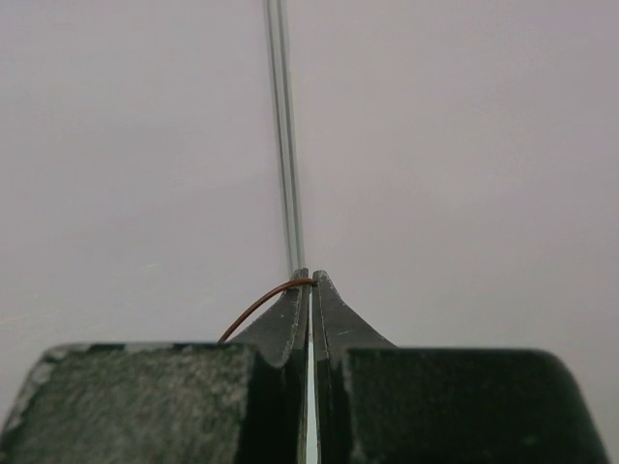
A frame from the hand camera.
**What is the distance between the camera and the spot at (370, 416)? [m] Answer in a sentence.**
The estimated depth of the spot at (370, 416) from the camera is 0.031 meters.

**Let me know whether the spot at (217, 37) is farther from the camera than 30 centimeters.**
Yes

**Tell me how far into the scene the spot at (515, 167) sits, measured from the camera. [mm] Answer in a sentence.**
The z-distance from the camera to the spot at (515, 167) is 493 millimeters.

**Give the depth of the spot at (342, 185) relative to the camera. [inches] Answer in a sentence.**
The camera sees the spot at (342, 185) at a depth of 28.9 inches.

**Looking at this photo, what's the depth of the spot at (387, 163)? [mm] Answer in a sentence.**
Relative to the camera, the spot at (387, 163) sits at a depth of 641 millimeters.

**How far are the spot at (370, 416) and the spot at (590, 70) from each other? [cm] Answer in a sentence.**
The estimated distance from the spot at (590, 70) to the spot at (370, 416) is 51.3 centimeters.

